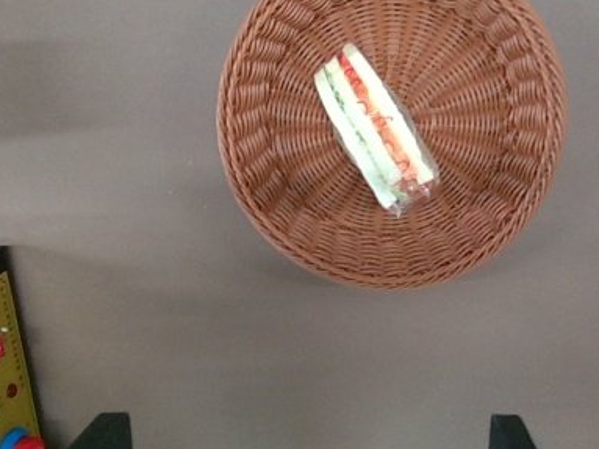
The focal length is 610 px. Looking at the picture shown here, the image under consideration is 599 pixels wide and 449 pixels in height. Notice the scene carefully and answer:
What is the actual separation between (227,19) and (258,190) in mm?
154

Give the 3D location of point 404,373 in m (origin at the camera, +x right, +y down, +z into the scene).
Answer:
(0.111, 0.157, 0.630)

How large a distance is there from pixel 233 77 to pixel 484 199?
0.247m

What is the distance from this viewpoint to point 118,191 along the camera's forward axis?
607 mm

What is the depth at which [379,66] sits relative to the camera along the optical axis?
0.527 meters

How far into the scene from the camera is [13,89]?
58.9 cm

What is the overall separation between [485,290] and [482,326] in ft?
0.131

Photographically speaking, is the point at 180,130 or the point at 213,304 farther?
the point at 213,304

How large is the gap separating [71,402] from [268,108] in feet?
1.290

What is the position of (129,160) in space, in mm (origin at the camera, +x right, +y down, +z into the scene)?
(-160, -61, 596)

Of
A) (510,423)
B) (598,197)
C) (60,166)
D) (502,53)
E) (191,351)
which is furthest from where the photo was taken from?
(191,351)

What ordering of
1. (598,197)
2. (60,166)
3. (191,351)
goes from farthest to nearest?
1. (191,351)
2. (60,166)
3. (598,197)

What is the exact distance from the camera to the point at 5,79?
0.587m

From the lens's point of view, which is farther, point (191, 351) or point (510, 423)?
point (191, 351)

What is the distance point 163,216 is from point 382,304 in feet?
0.766

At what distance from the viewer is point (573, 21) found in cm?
51.2

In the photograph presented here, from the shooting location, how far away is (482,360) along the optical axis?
61.6 cm

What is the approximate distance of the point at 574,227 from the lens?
56.4 cm

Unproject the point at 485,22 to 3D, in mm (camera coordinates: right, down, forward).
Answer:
(157, -170, 497)

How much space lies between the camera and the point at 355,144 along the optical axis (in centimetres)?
47.1

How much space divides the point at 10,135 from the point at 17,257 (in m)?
0.123

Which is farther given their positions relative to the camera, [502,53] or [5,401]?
[5,401]

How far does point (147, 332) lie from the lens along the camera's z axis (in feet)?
2.129
